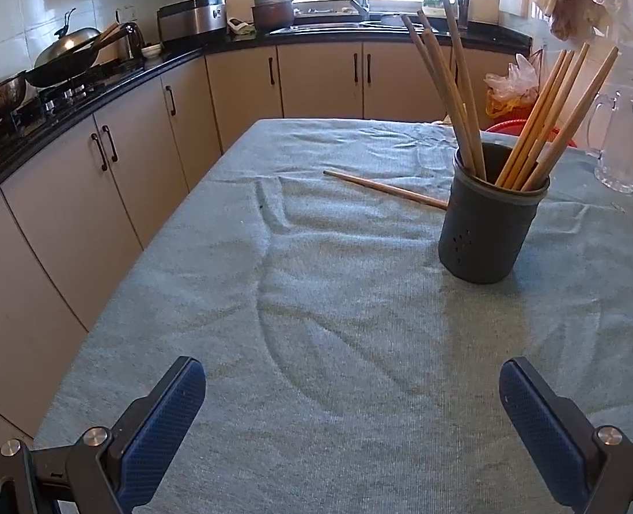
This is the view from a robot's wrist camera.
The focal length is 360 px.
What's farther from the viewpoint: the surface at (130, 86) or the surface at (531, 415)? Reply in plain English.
I think the surface at (130, 86).
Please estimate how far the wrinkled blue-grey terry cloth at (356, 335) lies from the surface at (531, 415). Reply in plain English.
Roughly 184 mm in a straight line.
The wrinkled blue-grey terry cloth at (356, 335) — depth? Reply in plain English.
It's roughly 261 mm from the lens.
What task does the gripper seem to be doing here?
It seems to be picking up chopsticks and putting them in the dark grey holder.
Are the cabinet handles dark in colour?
Yes, the cabinet handles are dark.
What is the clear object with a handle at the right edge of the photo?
A clear mug
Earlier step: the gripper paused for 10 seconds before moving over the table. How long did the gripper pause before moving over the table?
It paused for 10 seconds.
